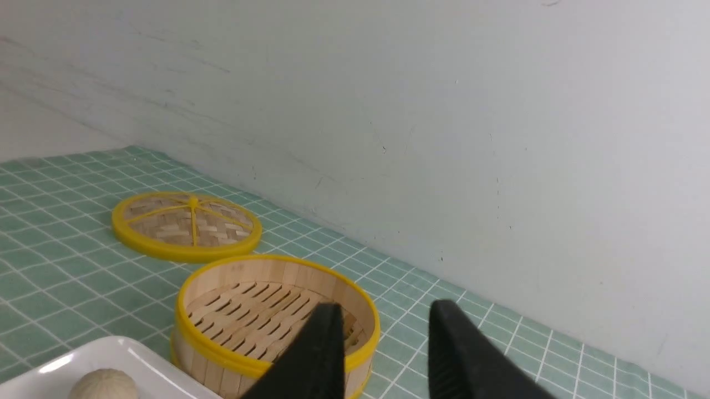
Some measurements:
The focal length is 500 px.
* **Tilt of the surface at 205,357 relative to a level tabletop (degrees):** 89 degrees
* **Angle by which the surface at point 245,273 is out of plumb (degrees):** 18 degrees
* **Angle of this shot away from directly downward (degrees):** 71 degrees
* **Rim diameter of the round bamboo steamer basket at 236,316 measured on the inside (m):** 0.22 meters
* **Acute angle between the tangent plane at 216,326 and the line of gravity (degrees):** 84 degrees
